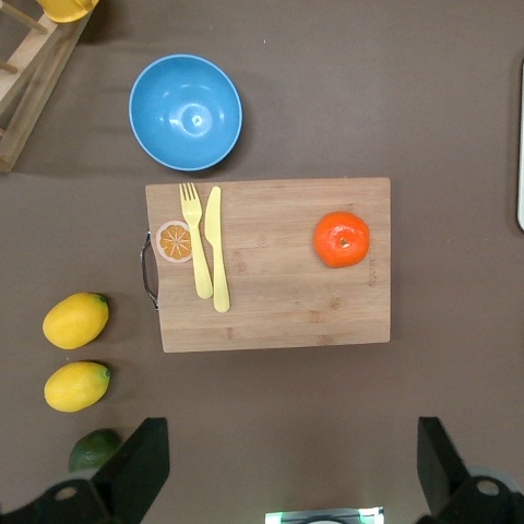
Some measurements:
Distance of the orange at column 341, row 237 from the lens? -> 537 mm.
Any idea how wide the orange at column 341, row 237 is? -> 72 mm.
How far does the orange at column 341, row 237 sit from the cutting board at column 292, row 300? -> 129 mm.
